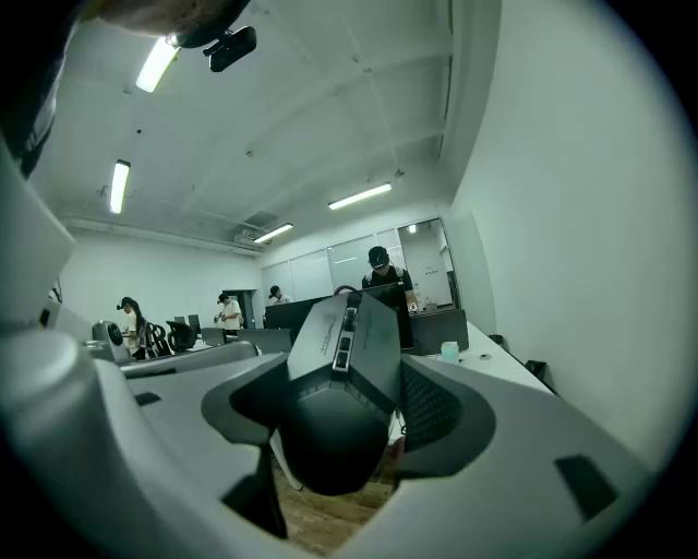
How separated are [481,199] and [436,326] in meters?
1.845

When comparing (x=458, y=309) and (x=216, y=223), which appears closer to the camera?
(x=458, y=309)

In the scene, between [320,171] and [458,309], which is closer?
[458,309]

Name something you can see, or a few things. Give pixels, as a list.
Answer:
- mouse (344, 383)

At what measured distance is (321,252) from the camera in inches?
152.30

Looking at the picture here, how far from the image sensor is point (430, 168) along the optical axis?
2.891 m

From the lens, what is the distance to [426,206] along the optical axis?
296.1 cm

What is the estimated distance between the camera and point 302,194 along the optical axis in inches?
139.83

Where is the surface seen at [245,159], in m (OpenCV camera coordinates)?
(-1.691, -1.936, 2.140)

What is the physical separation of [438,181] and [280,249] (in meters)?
4.189

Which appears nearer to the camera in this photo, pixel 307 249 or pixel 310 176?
pixel 310 176

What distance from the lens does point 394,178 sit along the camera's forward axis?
319.5 cm

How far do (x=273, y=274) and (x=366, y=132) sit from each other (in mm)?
4043

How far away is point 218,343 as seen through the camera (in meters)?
1.689

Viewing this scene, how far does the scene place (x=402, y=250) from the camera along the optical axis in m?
3.216

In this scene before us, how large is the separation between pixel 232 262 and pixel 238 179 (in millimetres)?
2439

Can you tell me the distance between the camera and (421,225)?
3.216 m

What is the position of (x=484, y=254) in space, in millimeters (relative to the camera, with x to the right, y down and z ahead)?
(1913, -295, 1889)
